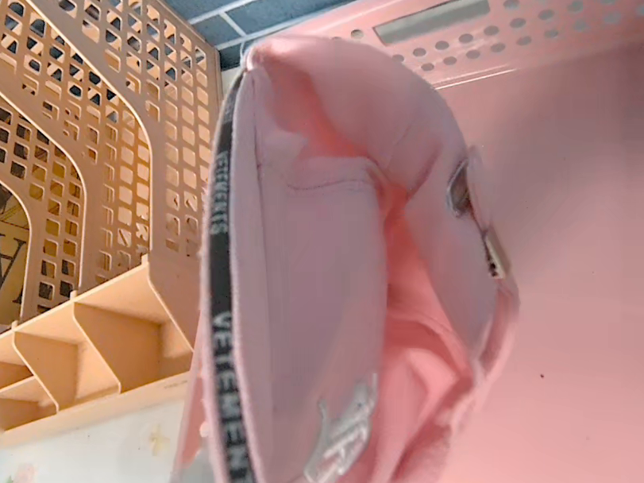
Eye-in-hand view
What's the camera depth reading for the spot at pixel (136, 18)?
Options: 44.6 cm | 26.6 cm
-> 44.6 cm
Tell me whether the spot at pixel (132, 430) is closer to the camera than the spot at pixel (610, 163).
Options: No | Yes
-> No
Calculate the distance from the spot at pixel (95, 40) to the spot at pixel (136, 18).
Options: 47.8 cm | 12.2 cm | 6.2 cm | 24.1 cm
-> 6.2 cm
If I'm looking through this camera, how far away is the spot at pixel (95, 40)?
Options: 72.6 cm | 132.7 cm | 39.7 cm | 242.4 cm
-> 39.7 cm
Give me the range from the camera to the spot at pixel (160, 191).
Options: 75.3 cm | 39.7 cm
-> 39.7 cm
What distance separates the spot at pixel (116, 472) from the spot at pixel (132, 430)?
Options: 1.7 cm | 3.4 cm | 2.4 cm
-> 3.4 cm
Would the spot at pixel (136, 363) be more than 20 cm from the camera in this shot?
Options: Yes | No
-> Yes
